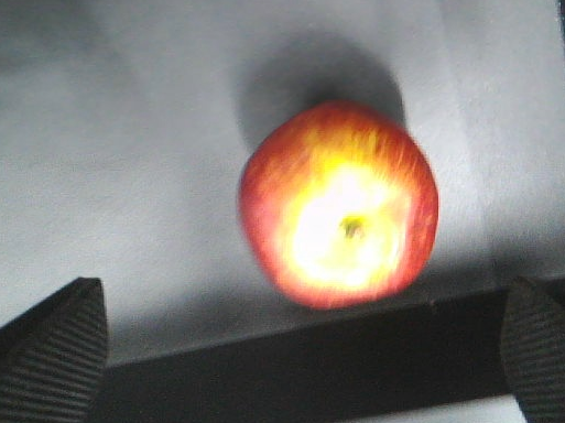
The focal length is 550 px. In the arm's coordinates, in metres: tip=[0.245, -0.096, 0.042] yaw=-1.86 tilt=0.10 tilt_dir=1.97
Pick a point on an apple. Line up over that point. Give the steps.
Apple: pixel (340, 203)
Where the gripper would land: (319, 202)
Gap right in the image: about 0.006 m
Gap up in the image: about 0.000 m
Image right, in the arm's axes = (cos(yaw), sin(yaw)) = (cos(-1.86), sin(-1.86)) = (-0.285, -0.958)
Image up, in the arm's axes = (-sin(yaw), cos(yaw)) = (0.958, -0.285)
Move = gap right * image right + gap up * image up = 0.006 * (-0.285, -0.958) + 0.000 * (0.958, -0.285) = (-0.002, -0.006) m
New position = tip + move = (0.245, -0.096) + (-0.002, -0.006) = (0.243, -0.102) m
Distance to move = sqrt((-0.002)^2 + (-0.006)^2) = 0.006 m
Lined up before moving (within 0.02 m)? 0.006 < 0.02, so yes
